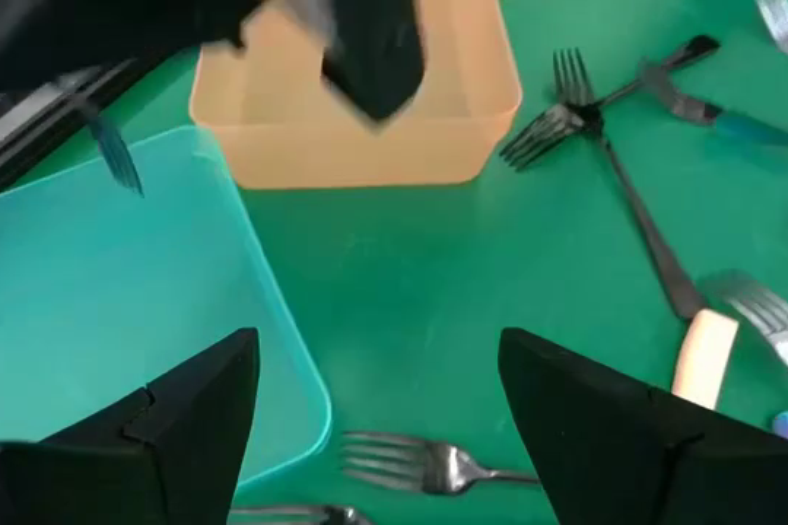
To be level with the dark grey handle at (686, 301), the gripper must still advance 14.8 cm.
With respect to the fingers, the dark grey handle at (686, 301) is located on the right.
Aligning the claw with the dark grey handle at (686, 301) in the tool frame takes 18.9 cm to the right and 5.4 cm down.
